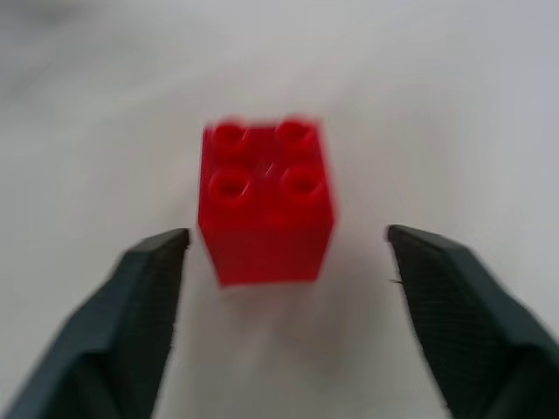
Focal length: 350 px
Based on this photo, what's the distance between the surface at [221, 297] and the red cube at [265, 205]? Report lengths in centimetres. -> 4.0cm.
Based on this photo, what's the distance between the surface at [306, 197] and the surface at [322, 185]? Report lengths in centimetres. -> 0.6cm.
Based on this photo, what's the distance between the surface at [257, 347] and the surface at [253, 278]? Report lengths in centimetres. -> 2.1cm.
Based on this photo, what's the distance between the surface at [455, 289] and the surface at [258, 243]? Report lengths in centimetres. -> 5.0cm.
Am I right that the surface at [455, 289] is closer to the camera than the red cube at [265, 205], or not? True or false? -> True.
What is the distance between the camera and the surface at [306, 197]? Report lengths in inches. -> 3.6in.
